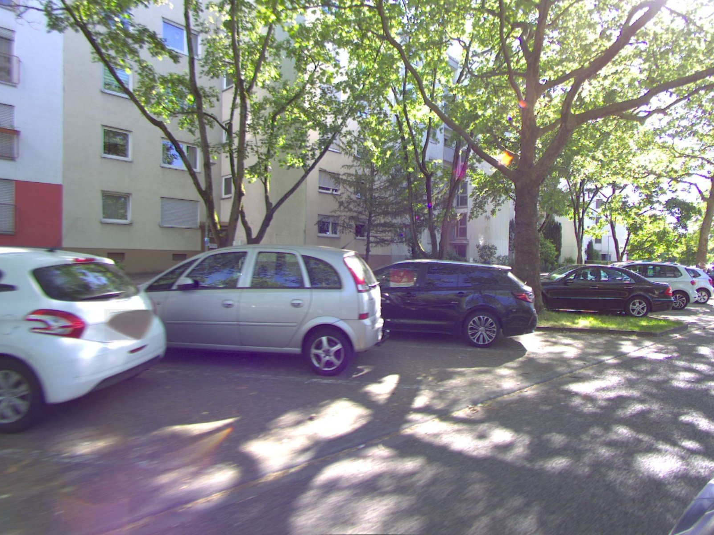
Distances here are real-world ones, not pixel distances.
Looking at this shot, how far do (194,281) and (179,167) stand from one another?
1805 cm

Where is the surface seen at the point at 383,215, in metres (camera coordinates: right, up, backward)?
(1.75, 3.25, -28.59)

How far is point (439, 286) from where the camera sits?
25.2ft

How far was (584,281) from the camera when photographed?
12.2 meters

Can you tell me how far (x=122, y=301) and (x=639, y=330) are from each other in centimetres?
969

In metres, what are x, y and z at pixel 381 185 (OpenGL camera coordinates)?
(1.57, 5.08, -28.26)

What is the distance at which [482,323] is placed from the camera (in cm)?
763

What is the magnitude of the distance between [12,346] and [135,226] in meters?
18.7

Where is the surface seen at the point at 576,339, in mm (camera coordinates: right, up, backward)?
(4202, -1335, -8380)

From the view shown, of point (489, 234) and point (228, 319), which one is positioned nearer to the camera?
point (228, 319)

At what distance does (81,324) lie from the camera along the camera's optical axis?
3899 mm

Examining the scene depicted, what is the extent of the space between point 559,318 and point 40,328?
9.66m

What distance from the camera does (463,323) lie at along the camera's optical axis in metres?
7.83

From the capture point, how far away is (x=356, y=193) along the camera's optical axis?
3066cm

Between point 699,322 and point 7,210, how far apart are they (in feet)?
77.0

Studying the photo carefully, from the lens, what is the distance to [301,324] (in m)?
5.64

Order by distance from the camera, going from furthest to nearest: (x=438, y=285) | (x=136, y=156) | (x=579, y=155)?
(x=579, y=155)
(x=136, y=156)
(x=438, y=285)

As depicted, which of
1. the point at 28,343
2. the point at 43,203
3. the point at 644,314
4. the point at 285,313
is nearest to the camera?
the point at 28,343

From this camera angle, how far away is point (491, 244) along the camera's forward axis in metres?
37.5

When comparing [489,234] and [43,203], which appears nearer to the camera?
[43,203]

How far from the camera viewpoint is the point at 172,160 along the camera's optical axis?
25443mm

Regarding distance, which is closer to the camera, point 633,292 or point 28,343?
point 28,343

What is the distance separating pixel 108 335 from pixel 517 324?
6.04 meters
